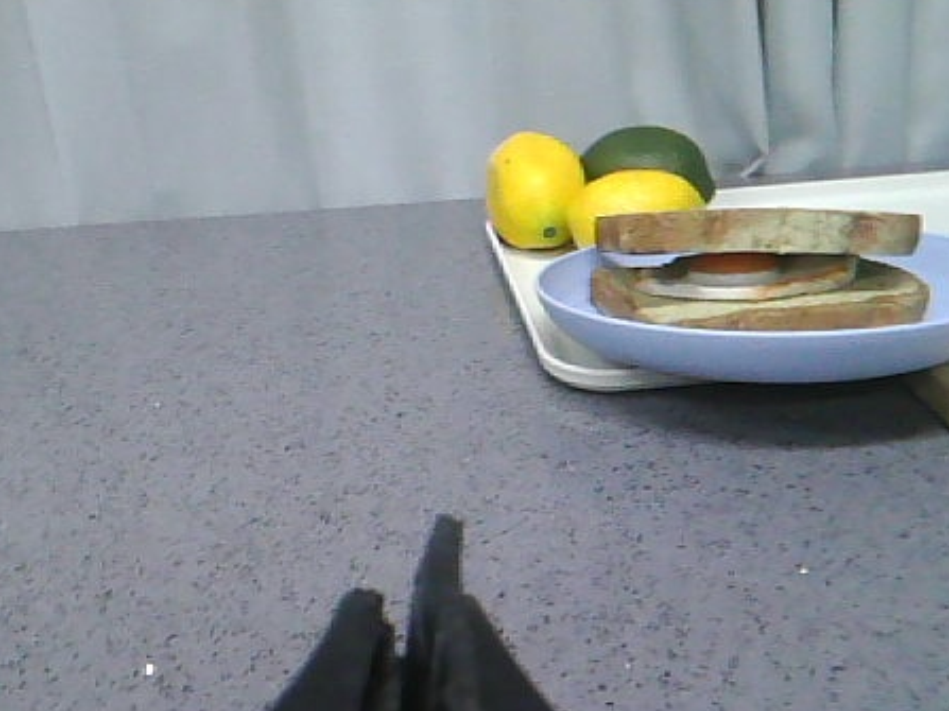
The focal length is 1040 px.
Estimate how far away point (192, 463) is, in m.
0.46
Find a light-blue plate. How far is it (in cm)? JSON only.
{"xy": [928, 330], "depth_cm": 39.9}
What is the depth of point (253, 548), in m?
0.40
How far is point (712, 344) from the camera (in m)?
0.41
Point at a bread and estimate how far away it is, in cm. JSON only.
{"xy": [758, 232], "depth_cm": 45.7}
